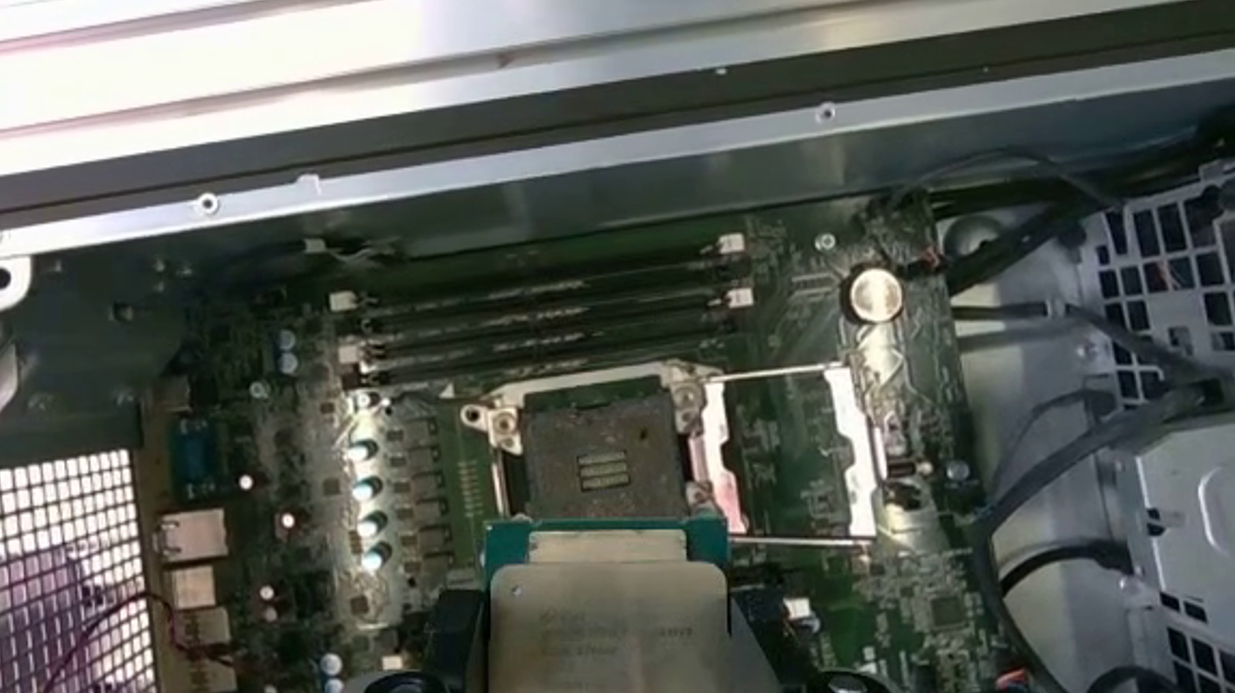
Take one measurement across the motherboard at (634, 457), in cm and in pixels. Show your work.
True size ≈ 30.5 cm
Endpoints: (168, 457), (969, 457)
Size in the image = 969 − 168 = 801 px
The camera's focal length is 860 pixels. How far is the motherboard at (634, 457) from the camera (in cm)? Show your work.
Depth = focal length × true size / size in the image = 860 × 30.5 / 801 = 32.7 cm
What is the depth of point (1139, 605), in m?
0.333
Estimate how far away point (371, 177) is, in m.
0.188
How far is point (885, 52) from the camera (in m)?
0.188
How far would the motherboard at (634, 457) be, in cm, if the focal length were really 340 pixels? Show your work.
Depth = focal length × true size / size in the image = 340 × 30.5 / 801 = 12.9 cm
